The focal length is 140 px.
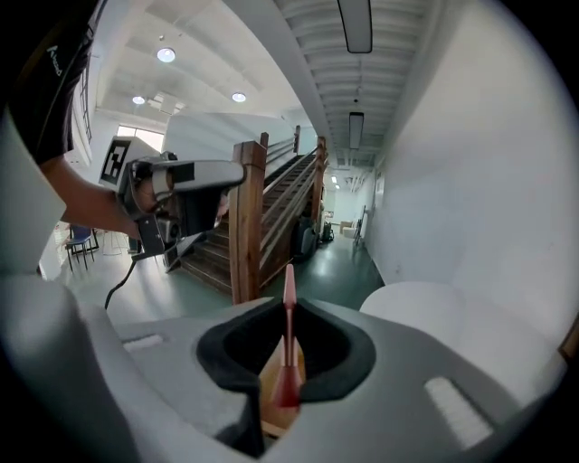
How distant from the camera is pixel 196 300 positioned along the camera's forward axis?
1208mm

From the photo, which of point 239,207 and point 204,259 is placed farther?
point 204,259

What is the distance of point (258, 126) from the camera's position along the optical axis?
9.481ft

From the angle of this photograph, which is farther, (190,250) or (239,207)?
(190,250)

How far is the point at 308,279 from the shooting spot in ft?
6.03

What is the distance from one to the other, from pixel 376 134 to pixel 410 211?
2.23 m

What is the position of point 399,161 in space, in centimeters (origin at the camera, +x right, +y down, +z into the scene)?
(155.9, -98.9, 150.7)

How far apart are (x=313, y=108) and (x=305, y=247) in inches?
90.74

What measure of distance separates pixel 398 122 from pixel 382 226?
1.74 meters

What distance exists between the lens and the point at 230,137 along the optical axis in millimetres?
2242

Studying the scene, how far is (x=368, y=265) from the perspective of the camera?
230.9cm

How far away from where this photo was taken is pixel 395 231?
153.4cm

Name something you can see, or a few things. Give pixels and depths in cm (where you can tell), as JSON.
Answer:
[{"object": "slim pink-and-red makeup stick", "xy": [288, 362]}, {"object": "thick post", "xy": [243, 226], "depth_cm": 83.9}]

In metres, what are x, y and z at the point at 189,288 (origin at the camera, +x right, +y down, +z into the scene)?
(-1.201, 0.686, 1.354)

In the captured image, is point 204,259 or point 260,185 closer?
point 260,185

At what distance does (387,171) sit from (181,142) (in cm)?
343.0

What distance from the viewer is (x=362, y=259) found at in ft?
8.58

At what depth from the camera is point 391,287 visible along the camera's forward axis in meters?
0.33
